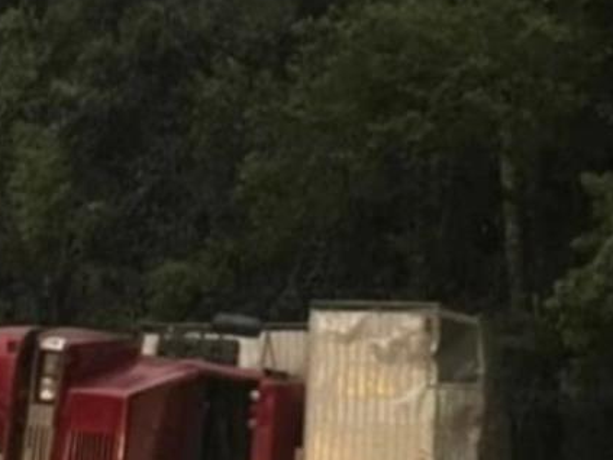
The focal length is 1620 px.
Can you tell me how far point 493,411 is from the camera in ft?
36.1

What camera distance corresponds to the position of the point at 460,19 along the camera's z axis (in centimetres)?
1317

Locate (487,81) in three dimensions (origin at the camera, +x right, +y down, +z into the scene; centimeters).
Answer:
(141, -115, 1277)

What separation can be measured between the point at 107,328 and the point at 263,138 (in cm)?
198

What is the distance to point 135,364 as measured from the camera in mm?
10599

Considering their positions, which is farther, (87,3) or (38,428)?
(87,3)

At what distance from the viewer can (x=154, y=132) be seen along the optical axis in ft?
45.4

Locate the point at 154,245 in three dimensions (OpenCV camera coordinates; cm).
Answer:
(-121, 13, 1286)

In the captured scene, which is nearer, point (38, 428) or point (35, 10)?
point (38, 428)

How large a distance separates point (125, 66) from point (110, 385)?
4884 millimetres

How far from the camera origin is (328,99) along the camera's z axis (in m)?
12.6

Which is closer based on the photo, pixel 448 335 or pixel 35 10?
pixel 448 335

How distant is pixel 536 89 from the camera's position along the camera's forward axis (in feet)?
41.9

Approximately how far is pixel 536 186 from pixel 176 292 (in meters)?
2.99

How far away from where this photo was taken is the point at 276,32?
13.4 m

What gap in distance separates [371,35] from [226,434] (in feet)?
12.5

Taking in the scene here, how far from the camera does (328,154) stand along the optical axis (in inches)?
482

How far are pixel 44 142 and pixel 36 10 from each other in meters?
1.22

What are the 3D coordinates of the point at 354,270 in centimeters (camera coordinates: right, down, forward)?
(34, 29, 1152)

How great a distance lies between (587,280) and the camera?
12520 mm

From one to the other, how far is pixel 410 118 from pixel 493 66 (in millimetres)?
869

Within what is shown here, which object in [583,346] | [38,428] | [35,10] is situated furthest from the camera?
[35,10]

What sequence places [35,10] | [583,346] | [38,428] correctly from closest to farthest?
[38,428]
[583,346]
[35,10]
